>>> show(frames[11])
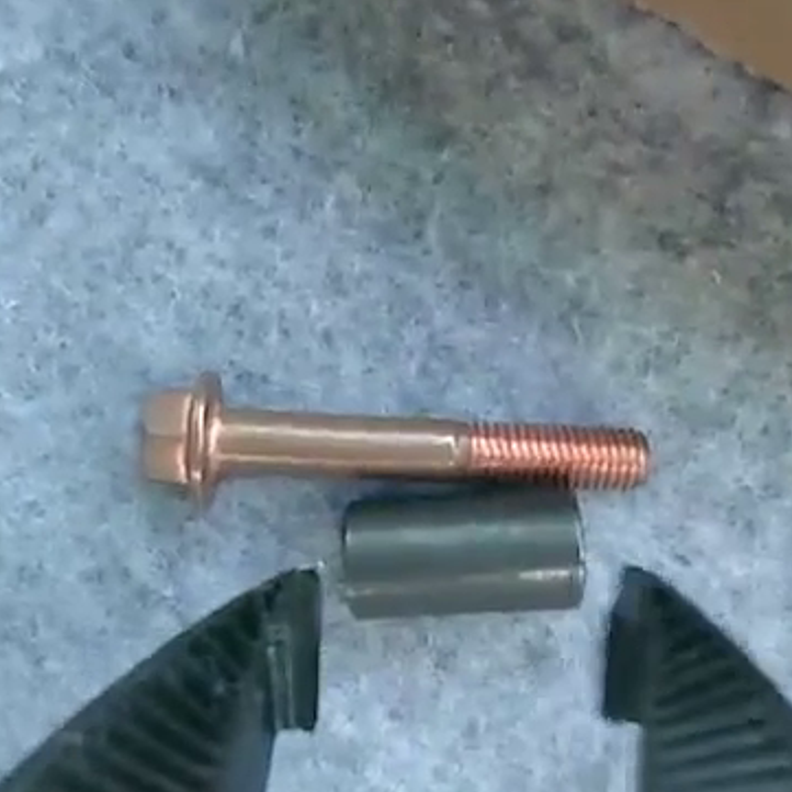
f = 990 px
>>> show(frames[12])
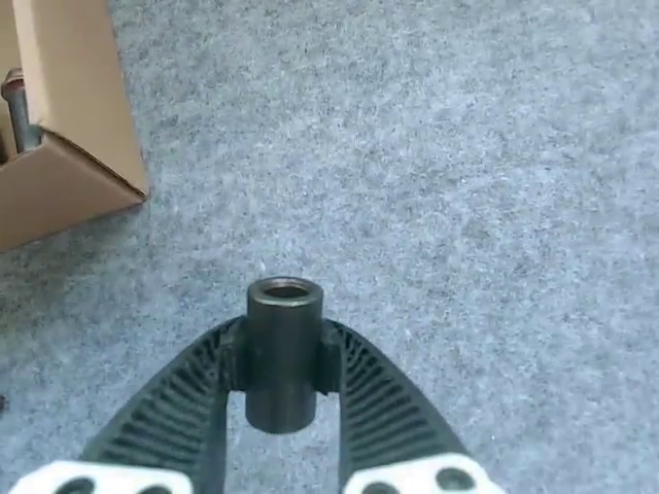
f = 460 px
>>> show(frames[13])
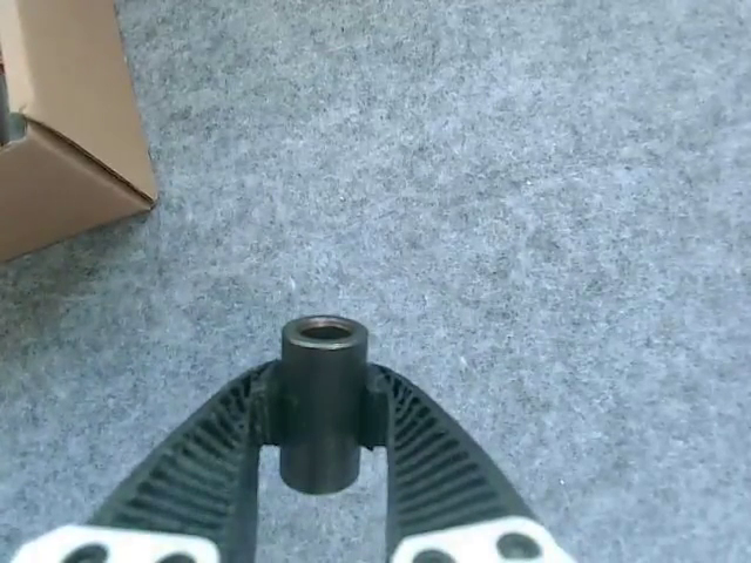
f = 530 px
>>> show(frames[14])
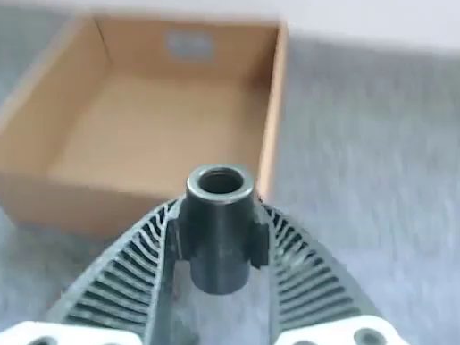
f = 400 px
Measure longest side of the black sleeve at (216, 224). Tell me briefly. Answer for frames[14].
Probably 0.039 m.
